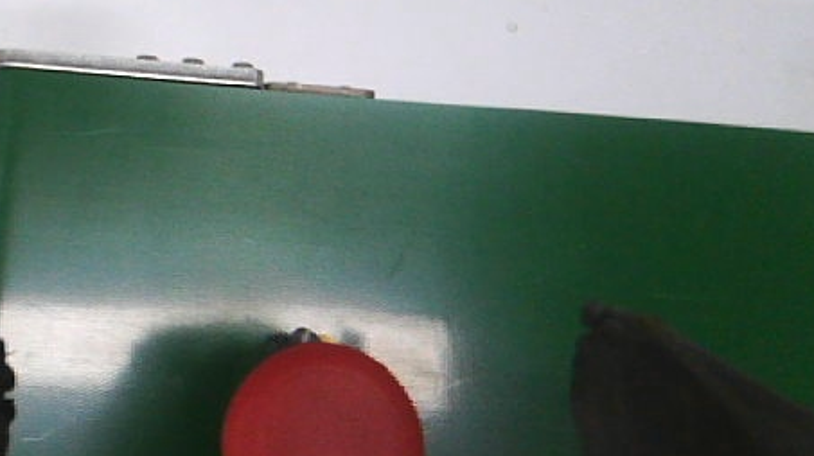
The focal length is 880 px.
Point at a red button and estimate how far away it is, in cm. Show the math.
Pixel: (320, 424)
Endpoints: (223, 447), (423, 447)
Size in the image = 423 - 223 = 200 px
Real size ~ 3.9 cm
Distance = focal length * real size / size in the image = 880 * 3.9 / 200 = 17.2 cm
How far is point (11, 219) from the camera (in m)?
0.24
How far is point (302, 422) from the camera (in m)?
0.17
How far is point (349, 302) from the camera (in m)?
0.24
